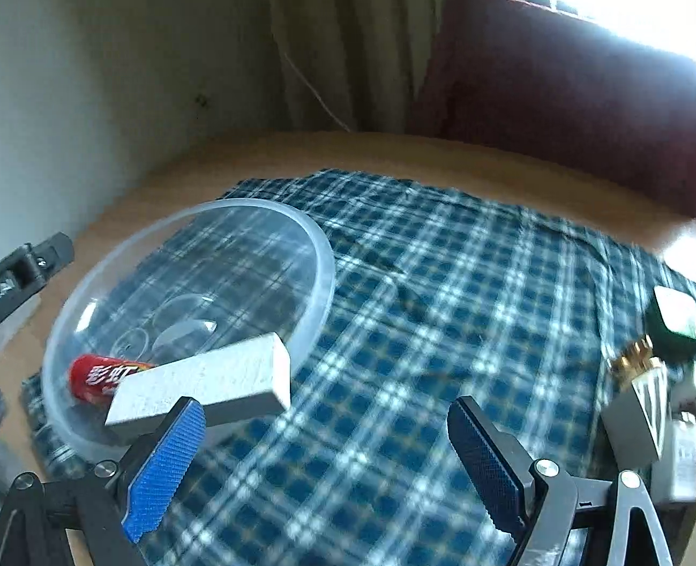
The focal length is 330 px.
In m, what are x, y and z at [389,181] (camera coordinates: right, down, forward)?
(0.041, -0.098, 0.309)

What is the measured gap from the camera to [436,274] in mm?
209

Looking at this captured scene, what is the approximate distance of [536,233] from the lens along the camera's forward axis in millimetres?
222

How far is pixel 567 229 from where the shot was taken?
0.221 m

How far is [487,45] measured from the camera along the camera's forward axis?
351mm

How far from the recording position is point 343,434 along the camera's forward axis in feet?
0.464

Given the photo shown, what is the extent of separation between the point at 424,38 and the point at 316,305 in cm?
52.2

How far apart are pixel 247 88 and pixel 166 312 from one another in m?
0.559

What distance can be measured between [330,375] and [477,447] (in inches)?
3.85

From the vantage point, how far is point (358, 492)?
0.394 ft

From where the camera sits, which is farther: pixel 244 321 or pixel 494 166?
pixel 494 166

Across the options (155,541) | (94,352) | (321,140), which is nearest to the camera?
(155,541)

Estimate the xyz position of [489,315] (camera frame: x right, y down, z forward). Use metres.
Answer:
(0.082, 0.018, 0.177)

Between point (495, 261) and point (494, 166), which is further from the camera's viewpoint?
point (494, 166)

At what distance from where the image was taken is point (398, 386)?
0.512 ft

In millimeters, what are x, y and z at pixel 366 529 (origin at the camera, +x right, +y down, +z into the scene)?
(9, 101, 107)

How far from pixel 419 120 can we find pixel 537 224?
0.385 metres

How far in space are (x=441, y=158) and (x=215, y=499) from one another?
0.372 m

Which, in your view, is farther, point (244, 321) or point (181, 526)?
point (244, 321)

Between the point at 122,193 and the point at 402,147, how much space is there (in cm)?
44.8

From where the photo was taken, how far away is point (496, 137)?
16.83 inches

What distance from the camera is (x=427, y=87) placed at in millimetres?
471

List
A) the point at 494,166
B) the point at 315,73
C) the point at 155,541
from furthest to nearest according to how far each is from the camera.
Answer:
the point at 315,73 → the point at 494,166 → the point at 155,541
